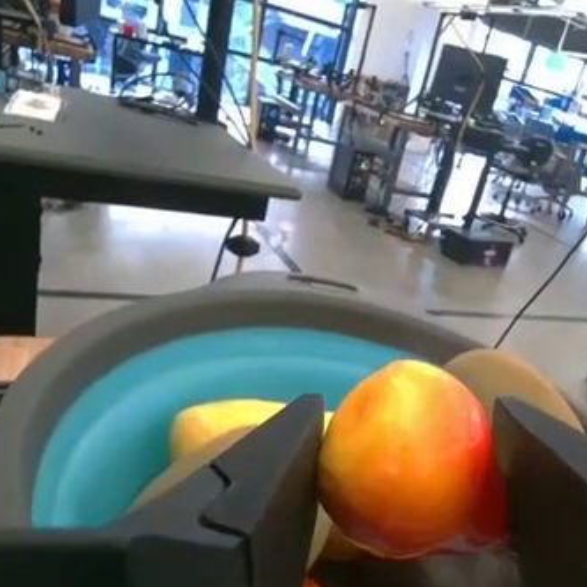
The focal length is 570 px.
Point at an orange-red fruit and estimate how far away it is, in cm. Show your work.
Pixel: (411, 485)
Edges: (391, 364), (421, 554)
Size in the image = √((421 − 391)² + (554 − 364)²) = 192 px
Actual size ≈ 3.0 cm
Depth = focal length × actual size / size in the image = 570 × 3.0 / 192 = 8.9 cm
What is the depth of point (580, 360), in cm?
320.6
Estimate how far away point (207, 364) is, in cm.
23.0
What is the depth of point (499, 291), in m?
3.941
